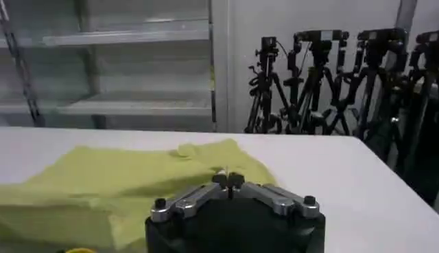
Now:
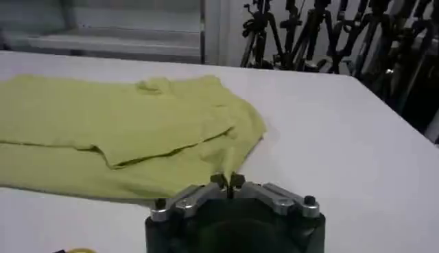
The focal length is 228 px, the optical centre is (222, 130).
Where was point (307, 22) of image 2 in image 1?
[308, 78]
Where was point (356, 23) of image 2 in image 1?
[355, 75]
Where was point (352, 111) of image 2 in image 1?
[360, 178]
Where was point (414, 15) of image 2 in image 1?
[409, 64]
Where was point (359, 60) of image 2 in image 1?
[362, 109]
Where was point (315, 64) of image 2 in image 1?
[320, 114]
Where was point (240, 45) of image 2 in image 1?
[247, 100]
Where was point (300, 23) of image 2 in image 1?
[301, 80]
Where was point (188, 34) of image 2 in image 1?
[198, 93]
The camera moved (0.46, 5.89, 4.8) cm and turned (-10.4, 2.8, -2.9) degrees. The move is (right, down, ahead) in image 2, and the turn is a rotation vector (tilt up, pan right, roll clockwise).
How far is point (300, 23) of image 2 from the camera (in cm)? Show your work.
In image 1: (301, 80)
Lens distortion: small
Corrected for the turn = (301, 80) rotated by (10.4, -2.8, 2.9) degrees = (296, 40)
Shift in y = 40 − 23 = 17 px
Pixels from centre = 40 − 130 = -90 px
Depth = (focal length × move down − pixels from centre × move ahead) / shift = (228 × 5.89 − (-90) × 4.8) / 17 = (1342.92 − (-432)) / 17 = 1774.92 / 17 = 104.4 cm
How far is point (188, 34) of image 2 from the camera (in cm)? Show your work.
In image 1: (198, 93)
Lens distortion: small
Corrected for the turn = (198, 93) rotated by (10.4, -2.8, 2.9) degrees = (188, 47)
Shift in y = 47 − 34 = 13 px
Pixels from centre = 47 − 130 = -83 px
Depth = (focal length × move down − pixels from centre × move ahead) / shift = (228 × 5.89 − (-83) × 4.8) / 13 = (1342.92 − (-398.4)) / 13 = 1741.32 / 13 = 133.9 cm
